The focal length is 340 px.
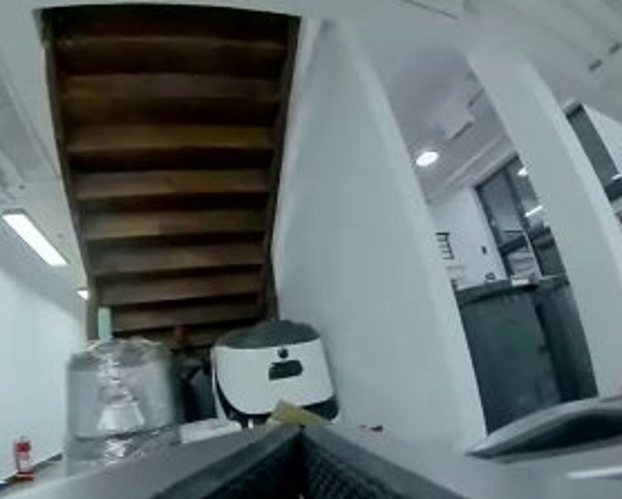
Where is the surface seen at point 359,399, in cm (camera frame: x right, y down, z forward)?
(22.9, 69.8, 149.5)

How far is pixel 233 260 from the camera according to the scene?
226.5cm

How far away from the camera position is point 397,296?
1.210 m

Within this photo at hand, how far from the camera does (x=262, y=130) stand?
1916 millimetres

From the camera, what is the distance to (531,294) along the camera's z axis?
1428 millimetres

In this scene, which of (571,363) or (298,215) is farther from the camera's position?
(298,215)

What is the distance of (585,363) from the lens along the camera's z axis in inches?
58.64

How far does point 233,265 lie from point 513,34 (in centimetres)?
249.9

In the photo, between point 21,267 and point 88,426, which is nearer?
point 88,426

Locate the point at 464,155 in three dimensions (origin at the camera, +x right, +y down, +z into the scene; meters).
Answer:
(2.724, -1.677, 5.706)

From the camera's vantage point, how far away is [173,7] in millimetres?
1441

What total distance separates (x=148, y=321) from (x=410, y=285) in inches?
77.15

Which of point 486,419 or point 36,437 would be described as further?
point 36,437

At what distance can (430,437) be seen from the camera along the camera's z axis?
1.029 metres

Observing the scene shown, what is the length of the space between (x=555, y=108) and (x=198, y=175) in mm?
1970

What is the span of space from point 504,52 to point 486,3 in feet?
1.614

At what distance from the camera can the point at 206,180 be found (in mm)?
1921

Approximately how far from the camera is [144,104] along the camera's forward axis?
1.551m

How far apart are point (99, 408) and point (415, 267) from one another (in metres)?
1.373

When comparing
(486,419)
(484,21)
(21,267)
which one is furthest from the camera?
(21,267)

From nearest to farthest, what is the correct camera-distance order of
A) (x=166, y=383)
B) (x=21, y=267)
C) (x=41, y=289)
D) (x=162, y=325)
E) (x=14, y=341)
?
(x=166, y=383)
(x=162, y=325)
(x=14, y=341)
(x=21, y=267)
(x=41, y=289)

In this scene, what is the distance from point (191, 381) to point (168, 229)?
1.018 meters

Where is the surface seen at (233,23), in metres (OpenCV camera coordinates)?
(-0.385, -1.172, 1.550)
